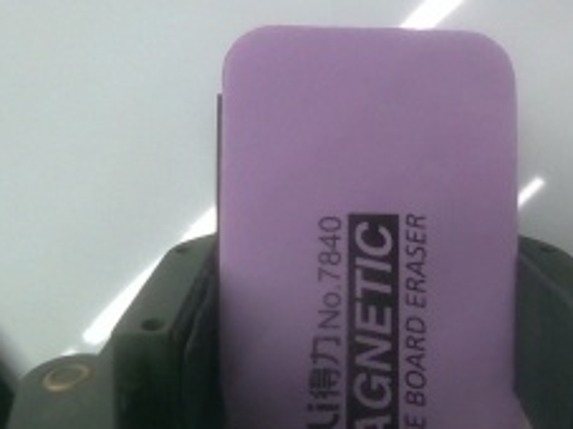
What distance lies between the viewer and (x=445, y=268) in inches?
3.28

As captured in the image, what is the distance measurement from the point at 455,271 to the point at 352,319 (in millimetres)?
18

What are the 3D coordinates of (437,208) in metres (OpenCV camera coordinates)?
(0.024, -0.001, 0.084)

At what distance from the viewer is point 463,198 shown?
8.5 centimetres

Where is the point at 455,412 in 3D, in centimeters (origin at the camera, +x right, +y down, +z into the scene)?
(2.6, 3.1, 8.3)

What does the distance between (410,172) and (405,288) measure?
18 mm

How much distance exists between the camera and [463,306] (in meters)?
0.083

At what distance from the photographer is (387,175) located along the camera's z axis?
0.085m

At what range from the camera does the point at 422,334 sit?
3.27 inches

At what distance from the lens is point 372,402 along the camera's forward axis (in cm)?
8.3

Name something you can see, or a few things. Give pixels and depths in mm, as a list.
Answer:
- purple eraser [367, 281]: 83 mm

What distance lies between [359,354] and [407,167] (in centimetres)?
3.0

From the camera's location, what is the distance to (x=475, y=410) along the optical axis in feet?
0.272

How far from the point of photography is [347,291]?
8.3 cm
